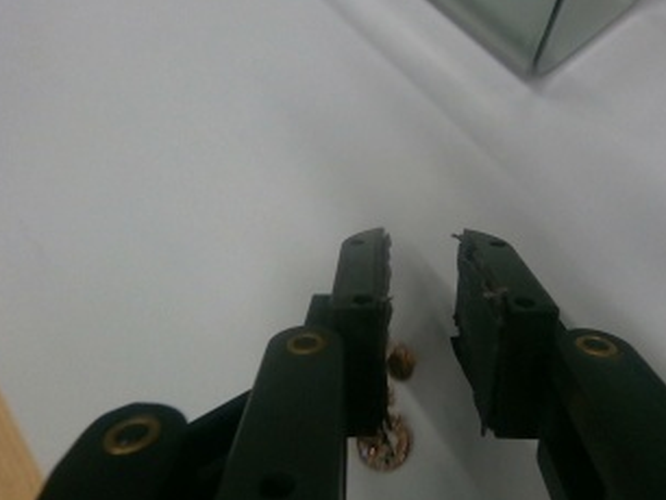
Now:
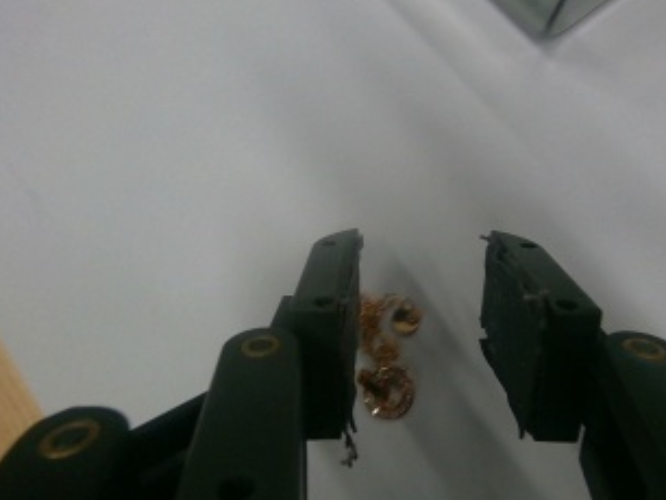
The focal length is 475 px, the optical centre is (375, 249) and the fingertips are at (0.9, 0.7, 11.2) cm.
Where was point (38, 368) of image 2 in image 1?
[38, 421]
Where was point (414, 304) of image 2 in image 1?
[408, 349]
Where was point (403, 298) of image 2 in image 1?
[398, 342]
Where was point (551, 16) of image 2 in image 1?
[536, 55]
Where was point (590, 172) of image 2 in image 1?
[588, 205]
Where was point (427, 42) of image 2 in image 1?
[417, 86]
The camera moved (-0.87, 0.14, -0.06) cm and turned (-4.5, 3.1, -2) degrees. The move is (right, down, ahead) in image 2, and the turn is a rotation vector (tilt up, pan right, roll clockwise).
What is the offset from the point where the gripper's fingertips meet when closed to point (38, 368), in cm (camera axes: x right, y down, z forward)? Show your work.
Match in image 1: (38, 421)
Lens distortion: small
Corrected for the turn = (38, 421) rotated by (4.5, -3.1, 2) degrees = (1, 374)
Shift in x = 1 - 38 = -37 px
Pixels from centre = 1 - 375 = -374 px
Depth = (focal length · move right - pixels from centre · move ahead) / shift = (475 · (-0.87) - (-374) · (-0.06)) / (-37) = (-413.25 - 22.44) / (-37) = -435.69 / (-37) = 11.8 cm
Right of the camera = (x - centre x) · depth / focal length = (38 - 375) · 11.8 / 475 = -8.4 cm
Down from the camera = (y - centre y) · depth / focal length = (368 - 249) · 11.8 / 475 = 3.0 cm
From the fingertips = (right, down, depth) - fingertips = (-8.4, 3.0, 11.8) - (0.9, 0.7, 11.2) = (-9.3, 2.3, 0.6) cm
Would closing now pinch that exact spot? no
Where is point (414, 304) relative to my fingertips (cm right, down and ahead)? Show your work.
Match in image 1: (408, 349)
Lens distortion: small
Corrected for the turn = (408, 349) rotated by (4.5, -3.1, 2) degrees = (379, 311)
Shift in x = 379 - 414 = -35 px
Pixels from centre = 379 - 375 = 4 px
Depth = (focal length · move right - pixels from centre · move ahead) / shift = (475 · (-0.87) - 4 · (-0.06)) / (-35) = (-413.25 - (-0.24)) / (-35) = -413.01 / (-35) = 11.8 cm
Right of the camera = (x - centre x) · depth / focal length = (414 - 375) · 11.8 / 475 = 1.0 cm
Down from the camera = (y - centre y) · depth / focal length = (304 - 249) · 11.8 / 475 = 1.4 cm
From the fingertips = (right, down, depth) - fingertips = (1.0, 1.4, 11.8) - (0.9, 0.7, 11.2) = (0.1, 0.7, 0.6) cm
Would closing now pinch that exact spot? yes
